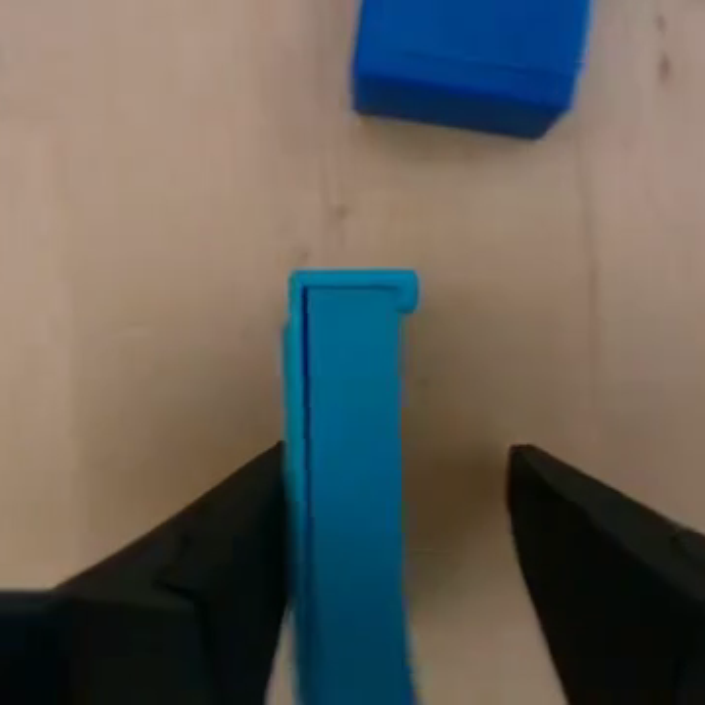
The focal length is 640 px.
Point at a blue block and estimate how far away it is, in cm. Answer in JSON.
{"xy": [472, 57], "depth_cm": 9.4}
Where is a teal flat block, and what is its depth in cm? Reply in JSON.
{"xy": [349, 488], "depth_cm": 8.2}
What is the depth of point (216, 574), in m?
0.06
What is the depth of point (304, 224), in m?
0.11
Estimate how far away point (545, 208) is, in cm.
11.1
